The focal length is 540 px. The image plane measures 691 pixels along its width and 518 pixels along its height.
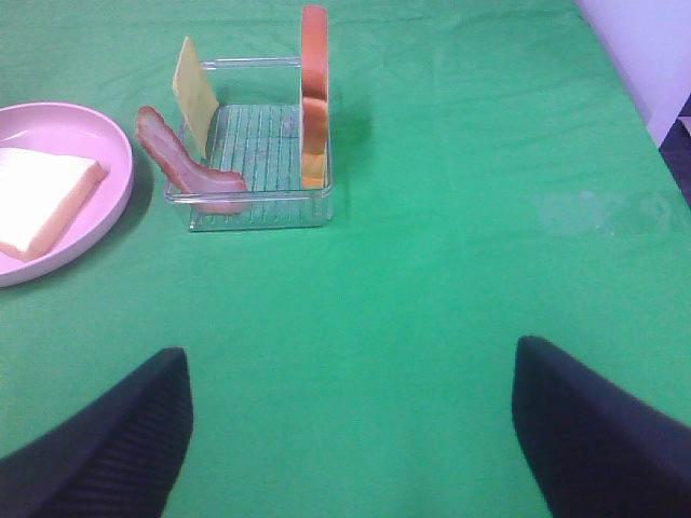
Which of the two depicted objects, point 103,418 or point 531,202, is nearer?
point 103,418

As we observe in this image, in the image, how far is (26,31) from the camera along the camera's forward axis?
25.72 inches

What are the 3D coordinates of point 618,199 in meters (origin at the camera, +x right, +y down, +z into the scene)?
(0.239, -0.036, 0.477)

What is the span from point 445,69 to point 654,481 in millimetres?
581

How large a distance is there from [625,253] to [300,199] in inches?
10.46

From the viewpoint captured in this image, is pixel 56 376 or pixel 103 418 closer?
pixel 103 418

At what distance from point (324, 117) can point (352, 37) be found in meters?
0.27

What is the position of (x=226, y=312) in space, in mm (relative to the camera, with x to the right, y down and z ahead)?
(-90, 54, 405)

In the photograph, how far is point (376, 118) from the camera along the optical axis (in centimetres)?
55.0

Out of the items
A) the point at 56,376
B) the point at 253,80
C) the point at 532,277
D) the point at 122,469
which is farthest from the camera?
the point at 253,80

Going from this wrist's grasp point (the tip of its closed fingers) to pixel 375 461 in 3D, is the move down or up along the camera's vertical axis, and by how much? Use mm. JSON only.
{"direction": "down", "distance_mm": 106}

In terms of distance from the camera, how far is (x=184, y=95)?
47.9cm

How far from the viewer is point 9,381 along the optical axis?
0.37 m

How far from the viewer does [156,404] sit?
99mm

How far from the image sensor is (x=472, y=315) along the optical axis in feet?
1.32

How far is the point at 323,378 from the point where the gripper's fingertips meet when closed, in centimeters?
25.9

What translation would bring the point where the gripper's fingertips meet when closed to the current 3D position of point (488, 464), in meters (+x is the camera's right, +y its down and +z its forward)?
(0.088, 0.107, 0.215)

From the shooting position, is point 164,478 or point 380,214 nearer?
point 164,478

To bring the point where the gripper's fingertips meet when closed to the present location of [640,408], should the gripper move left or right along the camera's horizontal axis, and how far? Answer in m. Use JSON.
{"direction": "right", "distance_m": 0.047}

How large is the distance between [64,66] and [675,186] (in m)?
0.64

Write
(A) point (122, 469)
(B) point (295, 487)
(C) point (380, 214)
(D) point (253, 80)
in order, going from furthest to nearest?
(D) point (253, 80), (C) point (380, 214), (B) point (295, 487), (A) point (122, 469)

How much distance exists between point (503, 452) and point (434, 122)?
12.82 inches

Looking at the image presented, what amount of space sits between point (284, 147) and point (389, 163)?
0.339ft

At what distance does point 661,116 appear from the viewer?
0.60m

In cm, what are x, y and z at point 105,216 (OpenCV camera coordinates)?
(-19.2, -1.9, 43.4)

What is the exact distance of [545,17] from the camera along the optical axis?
670 millimetres

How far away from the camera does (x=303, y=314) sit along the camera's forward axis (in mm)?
403
